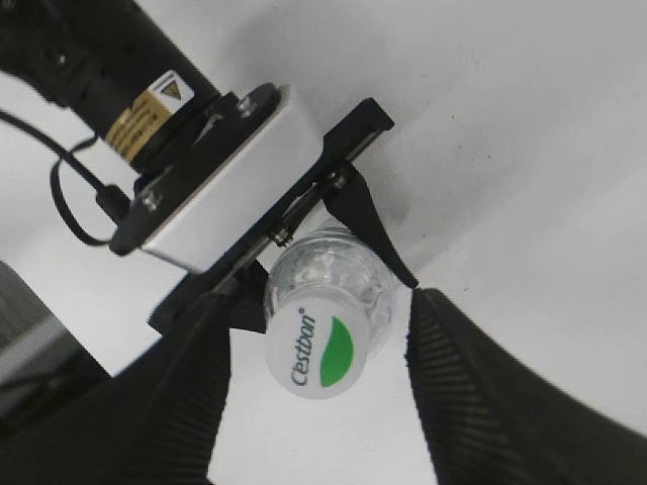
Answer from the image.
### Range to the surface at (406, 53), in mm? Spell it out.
Three hundred sixteen millimetres.

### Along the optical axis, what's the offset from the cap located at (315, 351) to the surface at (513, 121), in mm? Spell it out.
One hundred fifty millimetres.

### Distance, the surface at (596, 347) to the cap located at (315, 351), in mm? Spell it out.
Two hundred forty millimetres.

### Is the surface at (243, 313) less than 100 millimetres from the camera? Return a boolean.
False

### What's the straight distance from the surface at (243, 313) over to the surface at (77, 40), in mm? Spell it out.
One hundred forty-nine millimetres.

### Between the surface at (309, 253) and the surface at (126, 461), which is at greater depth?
The surface at (309, 253).

